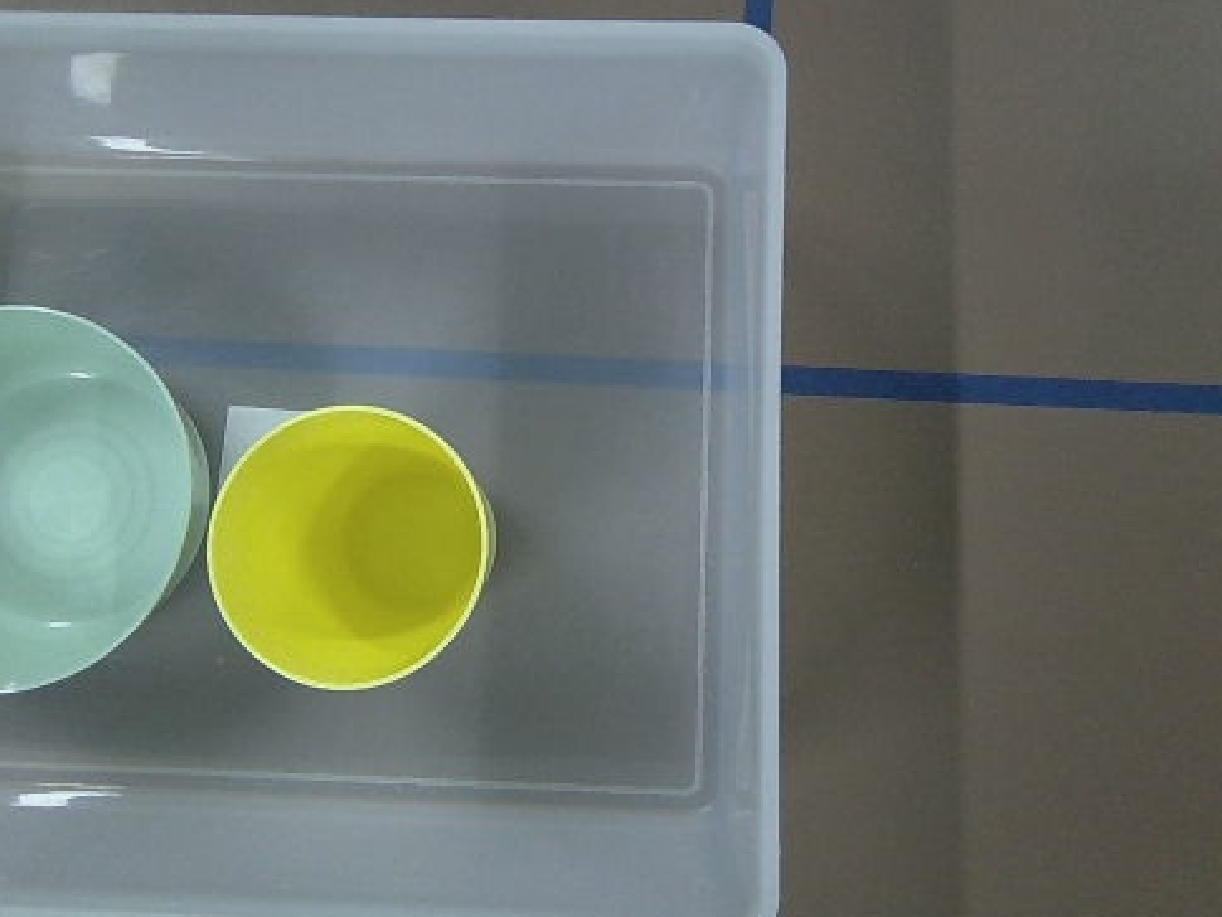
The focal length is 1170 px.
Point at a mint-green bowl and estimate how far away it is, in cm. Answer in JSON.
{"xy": [18, 497], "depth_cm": 40.6}
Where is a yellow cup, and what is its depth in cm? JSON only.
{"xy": [348, 547], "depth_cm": 39.7}
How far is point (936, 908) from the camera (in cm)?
38.1
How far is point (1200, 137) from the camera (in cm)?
41.3
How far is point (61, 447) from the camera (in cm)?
40.8
